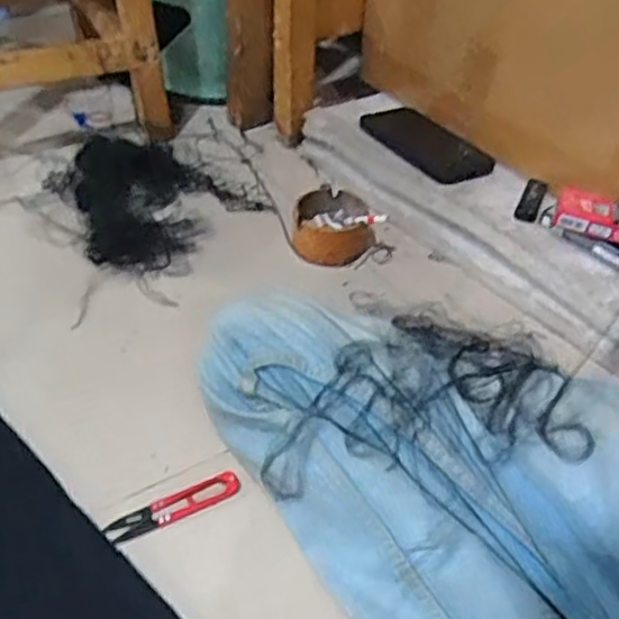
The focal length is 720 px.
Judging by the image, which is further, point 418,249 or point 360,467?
point 418,249

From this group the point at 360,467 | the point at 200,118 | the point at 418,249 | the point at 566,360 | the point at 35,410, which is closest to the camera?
the point at 360,467

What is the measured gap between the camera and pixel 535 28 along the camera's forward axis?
0.747 m

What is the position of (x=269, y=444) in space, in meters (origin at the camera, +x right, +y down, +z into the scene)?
(-0.029, 0.096, 0.505)

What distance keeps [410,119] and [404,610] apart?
62.0cm

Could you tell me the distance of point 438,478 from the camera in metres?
0.472

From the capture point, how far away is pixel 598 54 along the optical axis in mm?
715

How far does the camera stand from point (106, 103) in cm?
102.6

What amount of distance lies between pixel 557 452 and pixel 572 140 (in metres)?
0.405

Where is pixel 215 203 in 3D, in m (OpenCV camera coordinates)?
(-0.113, -0.124, 0.851)

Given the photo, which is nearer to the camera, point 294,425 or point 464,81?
point 294,425

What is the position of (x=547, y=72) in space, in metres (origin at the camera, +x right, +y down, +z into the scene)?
(0.238, -0.237, 0.743)

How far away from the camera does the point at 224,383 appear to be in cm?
52.1

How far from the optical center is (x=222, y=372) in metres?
0.523

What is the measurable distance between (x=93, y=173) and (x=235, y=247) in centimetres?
21.0

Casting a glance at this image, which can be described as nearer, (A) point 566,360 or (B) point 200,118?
(A) point 566,360

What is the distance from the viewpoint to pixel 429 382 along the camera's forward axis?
0.486 metres

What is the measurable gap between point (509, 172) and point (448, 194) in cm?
8.4

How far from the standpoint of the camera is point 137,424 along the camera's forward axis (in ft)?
1.976

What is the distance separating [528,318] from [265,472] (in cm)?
34.8

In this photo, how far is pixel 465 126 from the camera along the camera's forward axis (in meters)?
0.847

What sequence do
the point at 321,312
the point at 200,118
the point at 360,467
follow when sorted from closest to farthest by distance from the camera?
the point at 360,467
the point at 321,312
the point at 200,118

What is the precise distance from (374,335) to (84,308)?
329mm
